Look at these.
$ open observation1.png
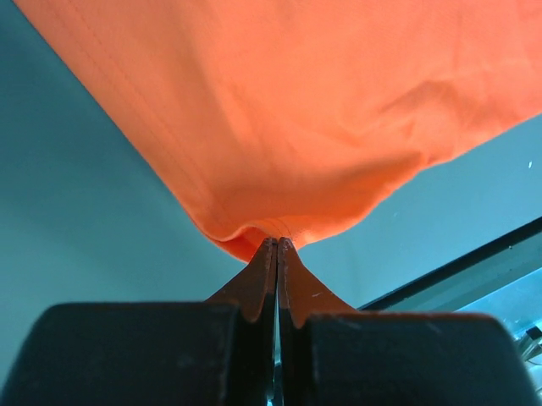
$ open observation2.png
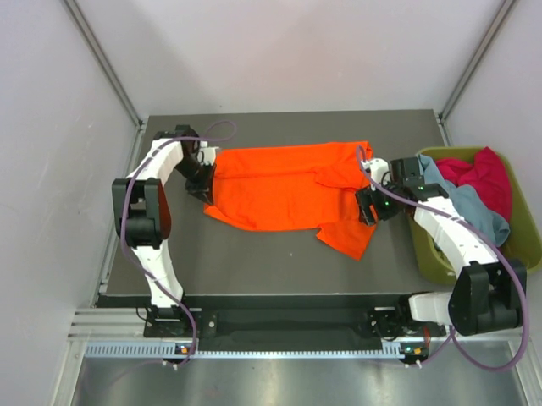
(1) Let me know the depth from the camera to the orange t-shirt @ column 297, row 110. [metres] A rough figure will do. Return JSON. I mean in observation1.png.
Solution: {"estimate_m": 0.18}
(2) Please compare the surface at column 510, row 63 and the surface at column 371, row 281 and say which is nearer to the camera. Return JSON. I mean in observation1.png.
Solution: {"estimate": "surface at column 510, row 63"}
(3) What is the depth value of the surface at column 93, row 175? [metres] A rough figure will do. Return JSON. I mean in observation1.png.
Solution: {"estimate_m": 0.17}
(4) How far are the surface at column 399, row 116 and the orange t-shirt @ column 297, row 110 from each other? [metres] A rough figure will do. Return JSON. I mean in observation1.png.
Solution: {"estimate_m": 0.07}
